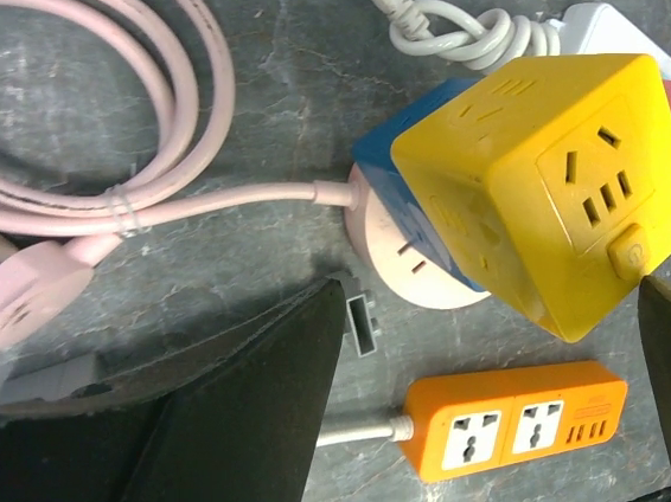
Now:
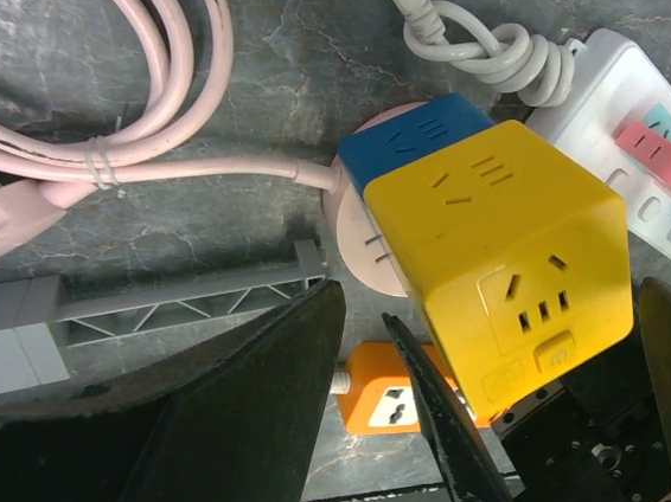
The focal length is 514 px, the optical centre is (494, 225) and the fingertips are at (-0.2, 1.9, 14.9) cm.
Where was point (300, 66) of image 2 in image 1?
[299, 89]
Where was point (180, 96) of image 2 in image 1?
[190, 129]
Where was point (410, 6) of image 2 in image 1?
[392, 2]
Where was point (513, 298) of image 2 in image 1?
[573, 182]
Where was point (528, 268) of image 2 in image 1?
[580, 143]
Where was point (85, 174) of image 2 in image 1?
[108, 223]
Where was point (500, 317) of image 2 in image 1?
[565, 206]
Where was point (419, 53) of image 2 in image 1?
[408, 51]
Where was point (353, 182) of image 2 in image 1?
[374, 181]
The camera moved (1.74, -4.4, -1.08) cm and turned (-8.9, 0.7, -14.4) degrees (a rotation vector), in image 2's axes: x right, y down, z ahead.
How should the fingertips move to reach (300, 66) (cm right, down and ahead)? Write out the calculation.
Same point in image 1: (299, 89)
Lens distortion: small
With the camera's turn undone = (299, 89) rotated by (8.9, -0.7, 14.4) degrees = (332, -50)
Disparity in y = -50 - 66 = -116 px
Pixels from centre = -50 - 225 = -275 px
Depth = (focal length · move down - pixels from centre · move ahead) / disparity = (514 · (-4.4) - (-275) · (-1.08)) / (-116) = (-2261.6 - 297) / (-116) = -2558.6 / (-116) = 22.1 cm
Right of the camera = (x - centre x) · depth / focal length = (300 - 494) · 22.1 / 514 = -8.3 cm
Down from the camera = (y - centre y) · depth / focal length = (66 - 225) · 22.1 / 514 = -6.8 cm
Offset = (right, down, depth) - fingertips = (-8.3, -6.8, 22.1) - (-0.2, 1.9, 14.9) = (-8.1, -8.7, 7.2) cm
Between the fingers? no
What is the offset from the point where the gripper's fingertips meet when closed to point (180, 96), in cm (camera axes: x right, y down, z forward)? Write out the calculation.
Same point in image 1: (190, 129)
Lens distortion: small
With the camera's turn undone = (190, 129) rotated by (8.9, -0.7, 14.4) degrees = (210, -37)
Disparity in y = -37 - 96 = -133 px
Pixels from centre = -37 - 225 = -262 px
Depth = (focal length · move down - pixels from centre · move ahead) / disparity = (514 · (-4.4) - (-262) · (-1.08)) / (-133) = (-2261.6 - 282.96) / (-133) = -2544.56 / (-133) = 19.1 cm
Right of the camera ≈ -11.8 cm
Down from the camera ≈ -4.9 cm
Offset = (right, down, depth) - fingertips = (-11.8, -4.9, 19.1) - (-0.2, 1.9, 14.9) = (-11.6, -6.8, 4.2) cm
Between the fingers? no
